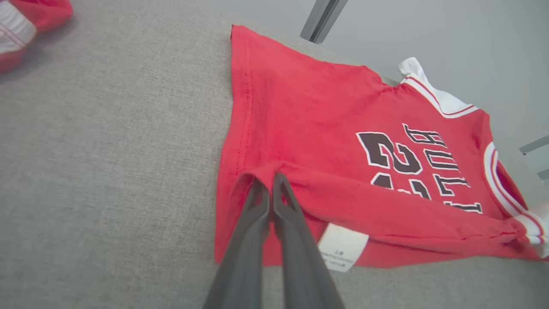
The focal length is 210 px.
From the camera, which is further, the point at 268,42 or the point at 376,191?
the point at 268,42

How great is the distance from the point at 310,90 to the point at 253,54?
7.0 centimetres

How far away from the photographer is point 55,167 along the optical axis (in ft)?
0.388

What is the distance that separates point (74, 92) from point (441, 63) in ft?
2.694

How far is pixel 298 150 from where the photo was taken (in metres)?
0.180

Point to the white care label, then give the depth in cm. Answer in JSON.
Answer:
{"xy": [342, 247], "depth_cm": 13.7}

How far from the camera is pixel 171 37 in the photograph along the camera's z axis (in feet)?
0.675

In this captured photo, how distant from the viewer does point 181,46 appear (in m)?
0.204

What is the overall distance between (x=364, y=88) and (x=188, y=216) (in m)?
0.245

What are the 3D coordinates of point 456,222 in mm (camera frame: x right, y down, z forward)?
(163, 52, 183)

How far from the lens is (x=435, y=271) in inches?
7.08

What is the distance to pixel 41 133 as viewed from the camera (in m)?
0.123

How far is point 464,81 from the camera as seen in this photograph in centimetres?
64.1

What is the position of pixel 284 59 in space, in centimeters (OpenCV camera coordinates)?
(1.1, -11.7, 23.5)

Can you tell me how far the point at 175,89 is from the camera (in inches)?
6.81

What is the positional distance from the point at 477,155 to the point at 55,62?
48.0cm

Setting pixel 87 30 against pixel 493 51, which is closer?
pixel 87 30

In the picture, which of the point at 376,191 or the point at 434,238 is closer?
the point at 376,191
